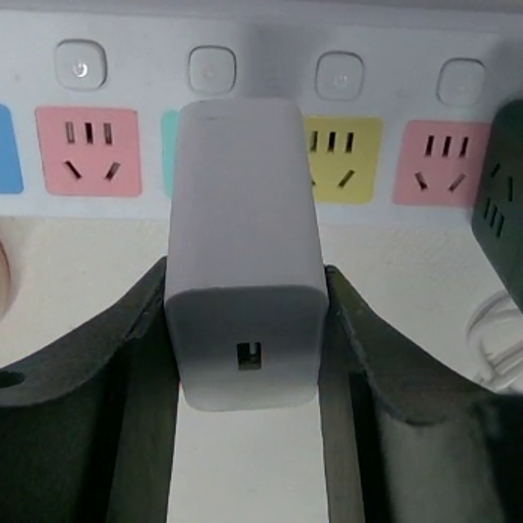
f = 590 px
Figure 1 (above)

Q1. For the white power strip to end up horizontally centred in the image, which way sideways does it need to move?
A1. Right.

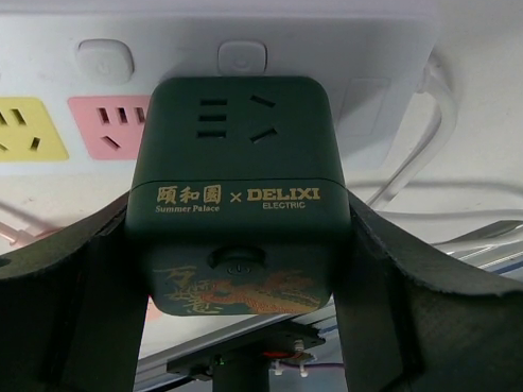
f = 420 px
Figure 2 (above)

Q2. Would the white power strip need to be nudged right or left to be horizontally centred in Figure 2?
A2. Right.

